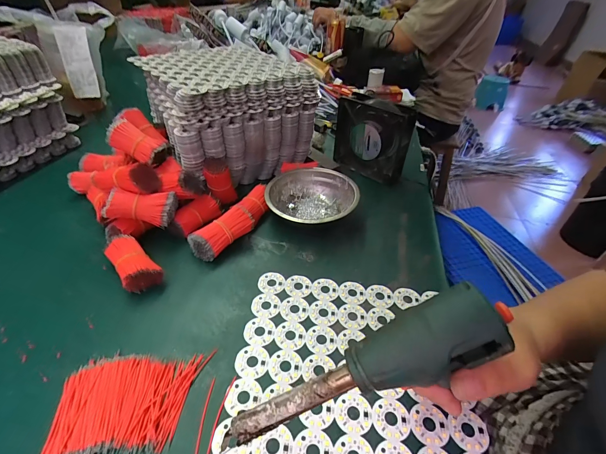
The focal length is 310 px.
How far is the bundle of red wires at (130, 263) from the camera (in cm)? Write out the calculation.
Edge pixels: (115, 236), (145, 290)
Physical span: about 6.8 cm
Span in pixels = sqrt((145 - 115)^2 + (290 - 236)^2) = 62 px
Depth = focal length * physical span / span in pixels = 310 * 6.8 / 62 = 34.0 cm
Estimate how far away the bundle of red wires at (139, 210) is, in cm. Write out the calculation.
Edge pixels: (106, 200), (176, 210)
Physical span: about 8.4 cm
Span in pixels = sqrt((176 - 106)^2 + (210 - 200)^2) = 71 px
Depth = focal length * physical span / span in pixels = 310 * 8.4 / 71 = 36.7 cm
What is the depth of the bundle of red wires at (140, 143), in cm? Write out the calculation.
Edge pixels: (107, 130), (161, 160)
Physical span: about 8.2 cm
Span in pixels = sqrt((161 - 107)^2 + (160 - 130)^2) = 62 px
Depth = focal length * physical span / span in pixels = 310 * 8.2 / 62 = 41.0 cm
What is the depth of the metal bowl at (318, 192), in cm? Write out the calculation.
Edge pixels: (264, 195), (360, 195)
Physical span: about 13.7 cm
Span in pixels = 360 - 264 = 96 px
Depth = focal length * physical span / span in pixels = 310 * 13.7 / 96 = 44.2 cm
